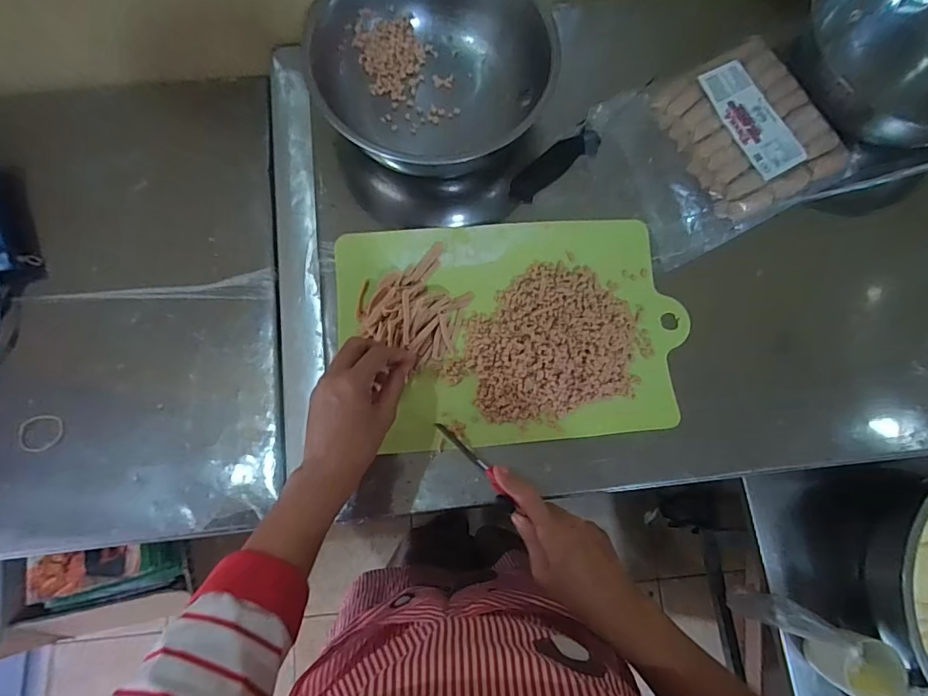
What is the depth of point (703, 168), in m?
0.536
